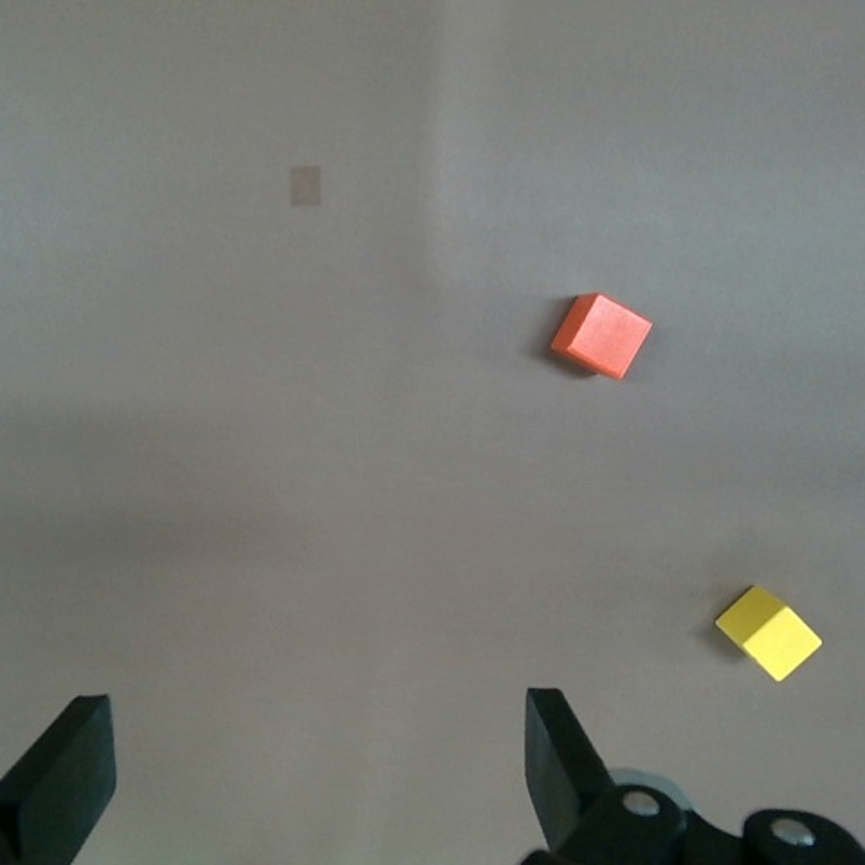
The orange cube lies at roughly 522 mm from the camera.
To point right at the orange cube, the image-frame shift for the gripper is up.
The side-to-side move that centers the gripper on the orange cube is 184 mm right.
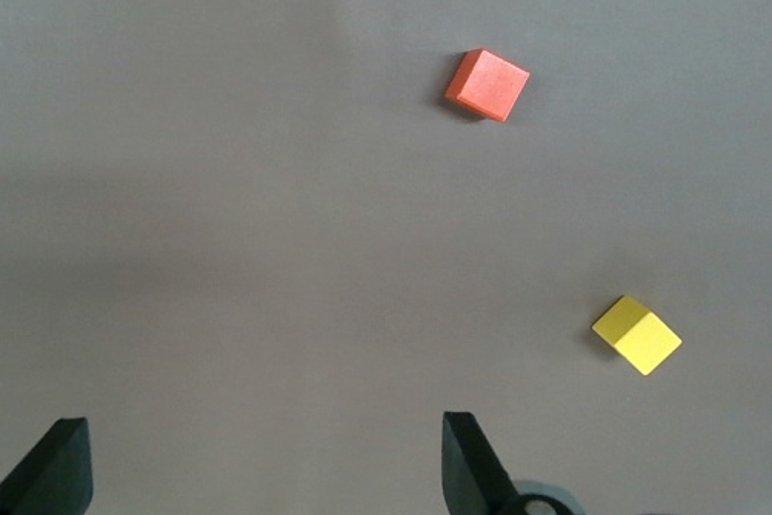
The red block lies at roughly 521 mm from the camera.
To point right at the red block, the image-frame shift for the gripper is up.
The side-to-side move that centers the gripper on the red block is 165 mm right.
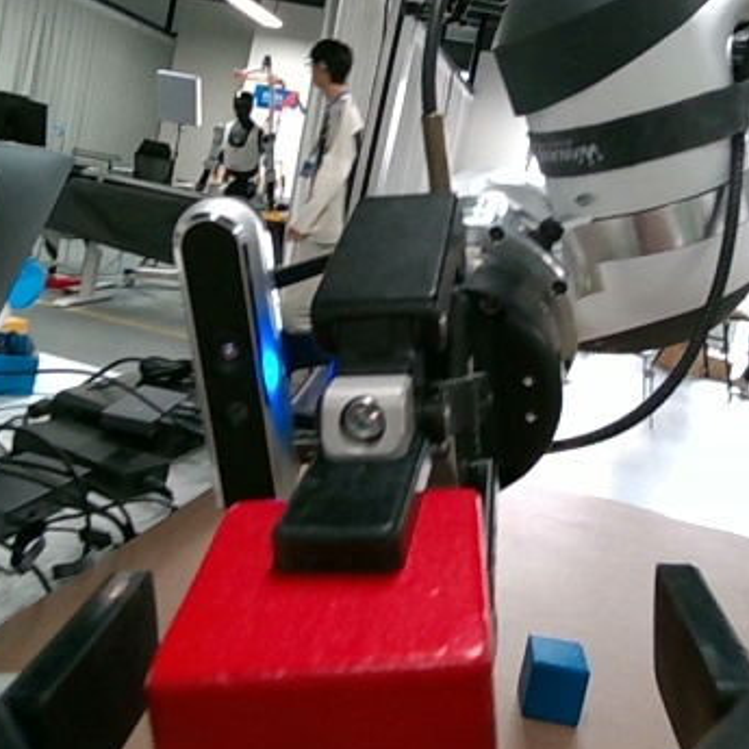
The red block lies at roughly 120 mm from the camera.
The side-to-side move that centers the gripper on the red block is 15 mm left.
